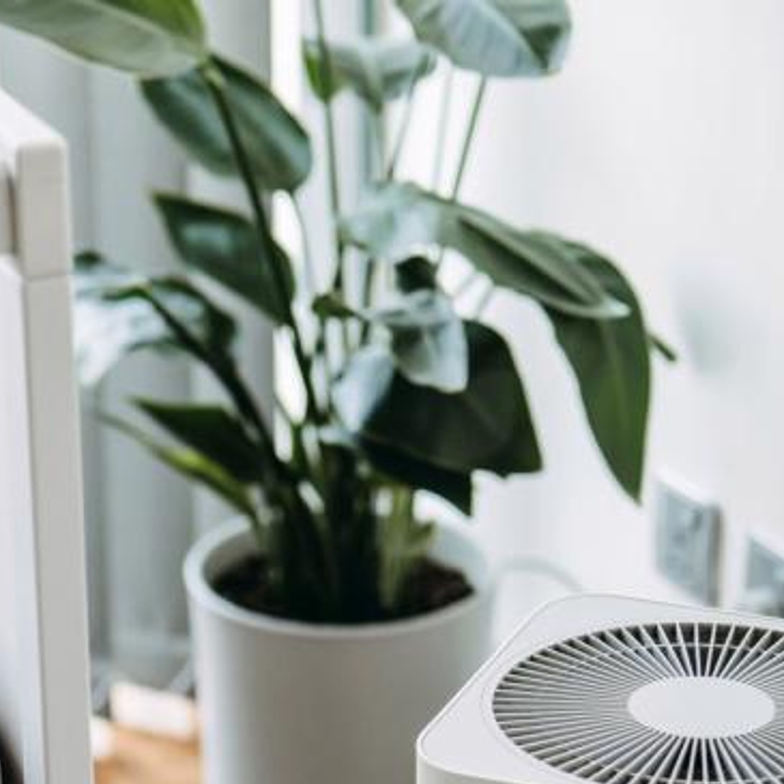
The white center cap of fan seen at 701,707 and the white ceramic planter seen at 321,718 are 0.92 metres apart.
Between the white ceramic planter seen at 321,718 and the white center cap of fan seen at 701,707, the one closer to the camera is the white center cap of fan.
A ruler laid along the white center cap of fan seen at 701,707 would read about 0.07 metres.
